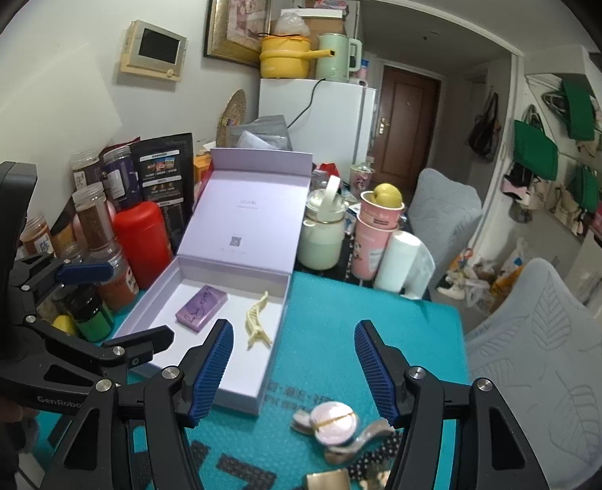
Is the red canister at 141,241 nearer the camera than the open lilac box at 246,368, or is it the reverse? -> The open lilac box.
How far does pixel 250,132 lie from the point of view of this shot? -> 64.8 centimeters.
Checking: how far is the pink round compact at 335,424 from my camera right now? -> 21.4 centimeters.
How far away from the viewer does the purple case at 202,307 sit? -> 37.5 centimeters.
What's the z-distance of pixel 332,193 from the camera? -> 43.0 centimeters.
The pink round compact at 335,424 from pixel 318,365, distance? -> 11.5 centimeters.
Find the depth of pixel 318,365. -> 32.6 centimeters.
